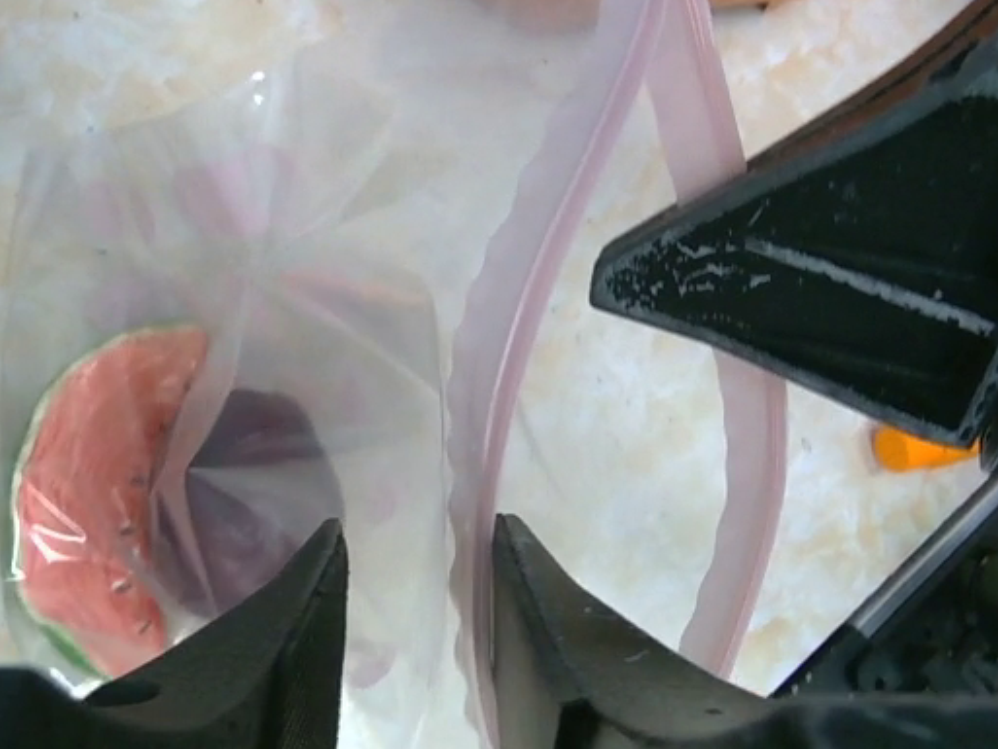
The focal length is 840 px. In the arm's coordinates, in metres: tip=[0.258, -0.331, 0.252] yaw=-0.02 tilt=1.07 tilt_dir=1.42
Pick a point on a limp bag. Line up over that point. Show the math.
Limp bag: at (290, 246)
Where the gripper would land: (295, 561)
Error right in the image ≈ -0.008 m
Error up in the image ≈ 0.144 m
Image right, in the arm's axes = (cos(yaw), sin(yaw)) = (cos(-0.02), sin(-0.02)) = (1.000, -0.020)
Image up, in the arm's axes = (-sin(yaw), cos(yaw)) = (0.020, 1.000)
Move = error right × image right + error up × image up = -0.008 × (1.000, -0.020) + 0.144 × (0.020, 1.000) = (-0.005, 0.144) m
New position = tip + move = (0.258, -0.331) + (-0.005, 0.144) = (0.253, -0.187) m
Distance to move = √((-0.005)² + 0.144²) = 0.144 m
Already lined up (within 0.02 m)? 0.144 ≥ 0.02, so no
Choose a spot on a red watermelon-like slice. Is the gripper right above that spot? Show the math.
Red watermelon-like slice: at (107, 411)
Where the gripper would land: (295, 561)
Error right in the image ≈ -0.080 m
Error up in the image ≈ 0.059 m
Image right, in the arm's axes = (cos(yaw), sin(yaw)) = (cos(-0.02), sin(-0.02)) = (1.000, -0.020)
Image up, in the arm's axes = (-sin(yaw), cos(yaw)) = (0.020, 1.000)
Move = error right × image right + error up × image up = -0.080 × (1.000, -0.020) + 0.059 × (0.020, 1.000) = (-0.079, 0.061) m
New position = tip + move = (0.258, -0.331) + (-0.079, 0.061) = (0.179, -0.270) m
Distance to move = √((-0.079)² + 0.061²) = 0.100 m
Lined up (within 0.02 m)? 0.100 ≥ 0.02, so no
